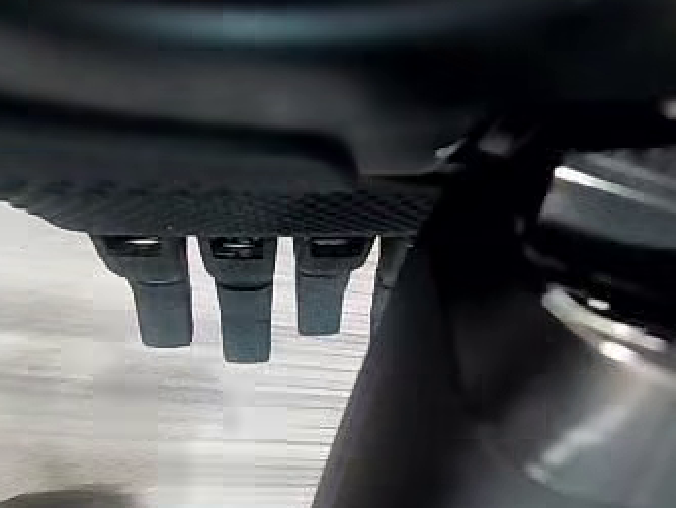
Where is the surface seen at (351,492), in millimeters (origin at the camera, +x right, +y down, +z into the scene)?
(2, 30, 74)

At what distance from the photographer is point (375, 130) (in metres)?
0.07

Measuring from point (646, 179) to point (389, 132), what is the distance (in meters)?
0.03

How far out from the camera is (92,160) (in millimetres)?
69

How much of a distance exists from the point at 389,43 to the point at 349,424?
0.152 feet

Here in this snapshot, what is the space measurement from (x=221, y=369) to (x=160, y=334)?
417 millimetres

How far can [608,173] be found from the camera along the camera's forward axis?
0.06 meters

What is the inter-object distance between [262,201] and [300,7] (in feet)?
0.10

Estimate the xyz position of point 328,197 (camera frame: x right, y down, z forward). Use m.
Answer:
(-0.001, -0.007, 0.080)

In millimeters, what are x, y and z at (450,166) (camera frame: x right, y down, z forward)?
(12, -9, 69)

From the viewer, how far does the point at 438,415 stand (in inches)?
2.53

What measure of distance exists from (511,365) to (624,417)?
0.01 m

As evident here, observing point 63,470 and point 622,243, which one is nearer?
point 622,243

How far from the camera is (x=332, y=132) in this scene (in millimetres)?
66

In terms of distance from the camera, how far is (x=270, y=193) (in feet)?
0.26

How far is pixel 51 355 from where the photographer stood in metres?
0.54

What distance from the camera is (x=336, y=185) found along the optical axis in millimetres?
75

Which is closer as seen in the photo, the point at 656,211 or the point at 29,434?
the point at 656,211

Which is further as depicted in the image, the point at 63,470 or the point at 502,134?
the point at 63,470

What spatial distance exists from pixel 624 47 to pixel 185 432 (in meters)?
0.55

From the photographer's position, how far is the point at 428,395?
0.07m
